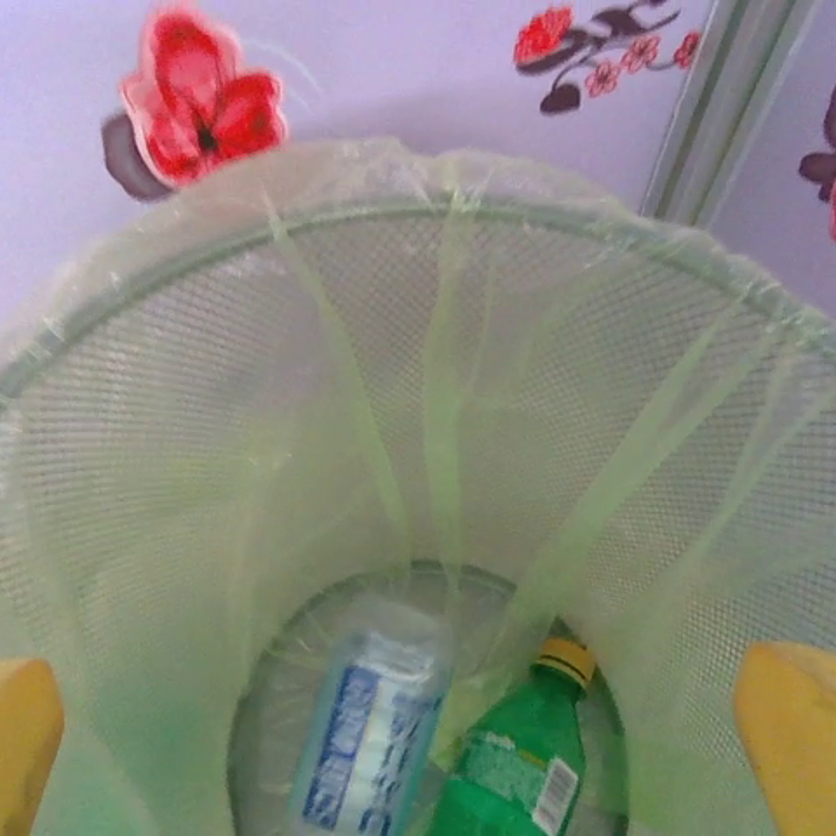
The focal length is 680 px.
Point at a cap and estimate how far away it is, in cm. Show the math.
Pixel: (561, 653)
Endpoints: (542, 648), (593, 670)
Size in pixels = √((593 - 542)² + (670 - 648)²) = 56 px
Physical size ≈ 2.9 cm
Distance from the camera = focal length × physical size / size in pixels = 680 × 2.9 / 56 = 35.2 cm
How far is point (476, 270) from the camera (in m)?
0.210
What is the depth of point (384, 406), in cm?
27.4
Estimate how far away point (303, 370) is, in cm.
24.2
